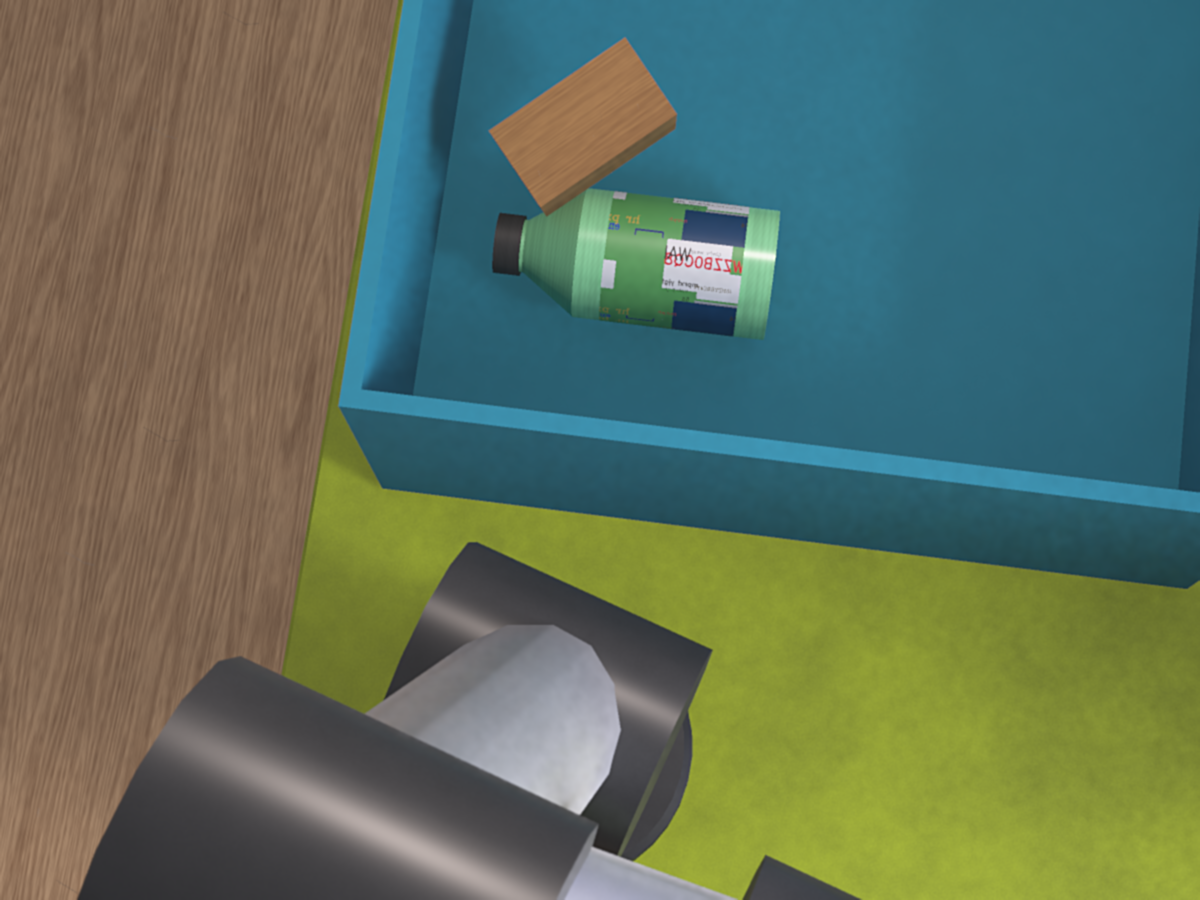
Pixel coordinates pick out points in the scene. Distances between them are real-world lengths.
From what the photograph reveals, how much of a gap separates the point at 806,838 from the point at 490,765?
1.513 ft

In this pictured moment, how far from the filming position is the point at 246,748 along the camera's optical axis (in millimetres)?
561

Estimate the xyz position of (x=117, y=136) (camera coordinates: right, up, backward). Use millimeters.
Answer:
(-398, 259, -1873)

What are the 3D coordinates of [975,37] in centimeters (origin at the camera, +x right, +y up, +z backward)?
(19.5, 21.4, -117.6)

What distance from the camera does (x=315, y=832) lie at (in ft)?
1.807

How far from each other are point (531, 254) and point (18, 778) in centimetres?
84.8

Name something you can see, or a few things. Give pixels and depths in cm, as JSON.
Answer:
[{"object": "block", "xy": [585, 127], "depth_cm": 104.4}]

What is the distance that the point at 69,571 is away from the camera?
1792mm

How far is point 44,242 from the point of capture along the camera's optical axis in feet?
6.080

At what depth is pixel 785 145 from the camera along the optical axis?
3.820 feet

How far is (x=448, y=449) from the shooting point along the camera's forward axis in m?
1.021

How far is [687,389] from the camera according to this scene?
1.136 meters

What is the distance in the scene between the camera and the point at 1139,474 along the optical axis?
1.123 metres

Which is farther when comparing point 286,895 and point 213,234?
point 213,234

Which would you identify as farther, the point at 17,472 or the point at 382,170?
the point at 17,472

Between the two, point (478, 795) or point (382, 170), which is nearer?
point (478, 795)

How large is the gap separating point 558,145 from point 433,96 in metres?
0.074

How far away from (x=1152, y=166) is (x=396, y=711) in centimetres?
63.1
